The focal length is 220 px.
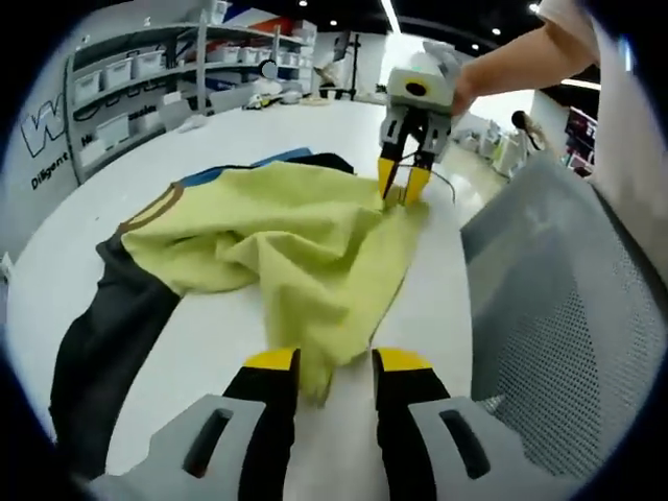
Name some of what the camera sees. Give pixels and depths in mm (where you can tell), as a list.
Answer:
- white table [219, 151]: 432 mm
- grey mesh chair [552, 304]

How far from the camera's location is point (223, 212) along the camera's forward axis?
234 mm

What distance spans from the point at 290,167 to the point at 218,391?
24.5 cm

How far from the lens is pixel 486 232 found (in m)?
0.228

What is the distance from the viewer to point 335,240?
0.200 metres

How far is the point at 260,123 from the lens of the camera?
67.5 centimetres

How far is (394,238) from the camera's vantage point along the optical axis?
0.760 ft

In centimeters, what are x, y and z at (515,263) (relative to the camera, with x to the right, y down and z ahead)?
(17.5, 1.4, 16.8)

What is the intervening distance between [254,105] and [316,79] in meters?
4.237

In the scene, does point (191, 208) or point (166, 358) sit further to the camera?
point (191, 208)

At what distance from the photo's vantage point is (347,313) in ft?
0.531

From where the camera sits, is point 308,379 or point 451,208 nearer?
point 308,379

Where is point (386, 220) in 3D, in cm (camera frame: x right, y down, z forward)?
(5.6, -3.3, 25.0)

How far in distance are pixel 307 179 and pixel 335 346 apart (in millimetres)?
193

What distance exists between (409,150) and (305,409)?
575mm

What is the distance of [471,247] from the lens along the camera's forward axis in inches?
9.64

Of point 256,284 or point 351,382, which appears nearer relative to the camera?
point 351,382

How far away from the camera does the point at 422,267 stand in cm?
21.2
